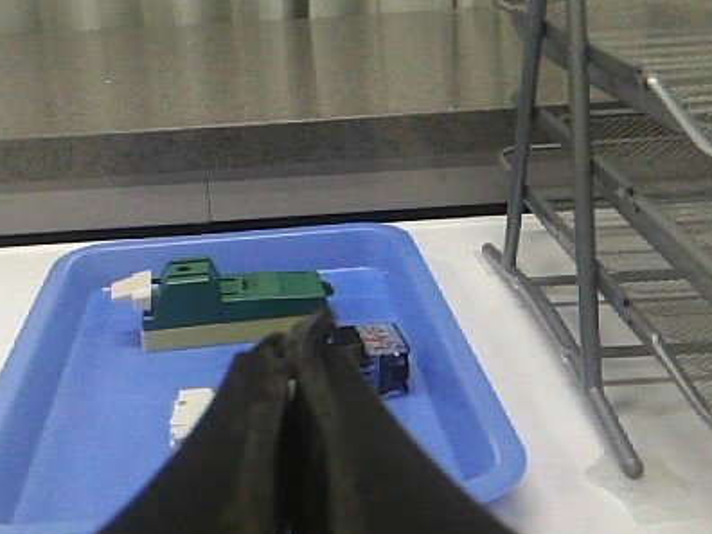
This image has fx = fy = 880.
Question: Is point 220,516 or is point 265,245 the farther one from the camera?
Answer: Point 265,245.

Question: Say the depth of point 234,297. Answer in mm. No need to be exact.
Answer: Approximately 559 mm.

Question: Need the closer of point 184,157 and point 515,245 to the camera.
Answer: Point 515,245.

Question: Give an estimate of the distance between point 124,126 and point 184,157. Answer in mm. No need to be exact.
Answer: Approximately 57 mm.

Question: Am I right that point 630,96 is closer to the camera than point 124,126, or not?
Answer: Yes.

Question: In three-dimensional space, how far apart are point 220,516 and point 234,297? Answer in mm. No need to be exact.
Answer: Approximately 487 mm.

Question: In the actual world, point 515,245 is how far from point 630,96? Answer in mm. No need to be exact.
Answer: Approximately 216 mm.

